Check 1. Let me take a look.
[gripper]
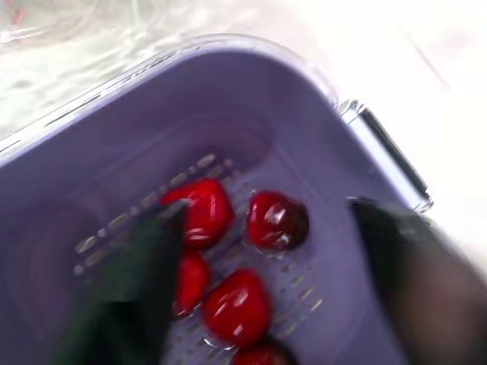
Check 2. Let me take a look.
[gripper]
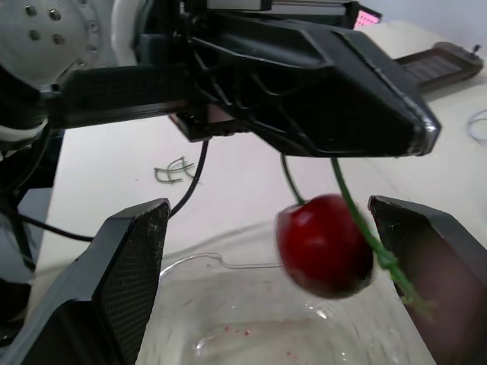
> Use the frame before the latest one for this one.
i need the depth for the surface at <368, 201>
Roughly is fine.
Around 9 cm
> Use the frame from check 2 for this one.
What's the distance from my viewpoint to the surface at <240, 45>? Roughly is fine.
Around 7 cm
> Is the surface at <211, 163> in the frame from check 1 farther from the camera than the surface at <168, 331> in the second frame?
No
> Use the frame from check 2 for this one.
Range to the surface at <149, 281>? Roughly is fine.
Around 8 cm
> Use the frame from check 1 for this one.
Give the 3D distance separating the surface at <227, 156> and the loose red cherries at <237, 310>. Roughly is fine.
Around 8 cm
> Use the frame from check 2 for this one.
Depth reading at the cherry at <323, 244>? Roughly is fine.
Around 7 cm
